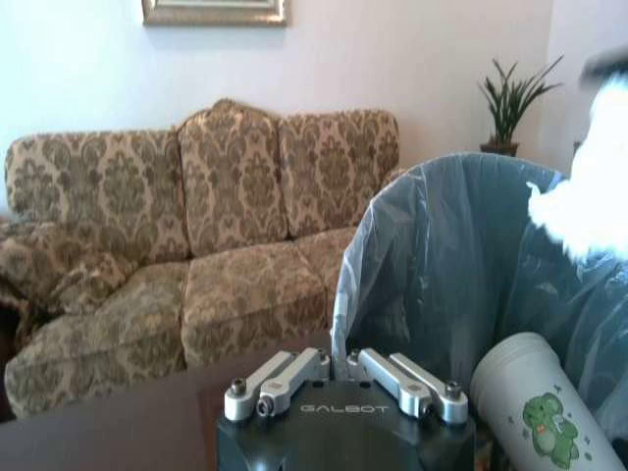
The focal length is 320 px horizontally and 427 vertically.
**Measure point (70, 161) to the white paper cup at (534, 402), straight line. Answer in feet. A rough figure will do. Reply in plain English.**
Around 6 feet.

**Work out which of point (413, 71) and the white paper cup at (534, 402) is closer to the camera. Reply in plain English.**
The closer one is the white paper cup at (534, 402).

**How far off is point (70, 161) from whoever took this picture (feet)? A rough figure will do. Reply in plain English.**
The camera is 5 feet from point (70, 161).

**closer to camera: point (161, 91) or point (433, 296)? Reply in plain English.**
That's point (433, 296).

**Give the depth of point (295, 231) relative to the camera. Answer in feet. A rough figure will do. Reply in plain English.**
That's 6 feet.

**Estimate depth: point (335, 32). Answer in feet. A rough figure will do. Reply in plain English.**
7 feet, roughly.

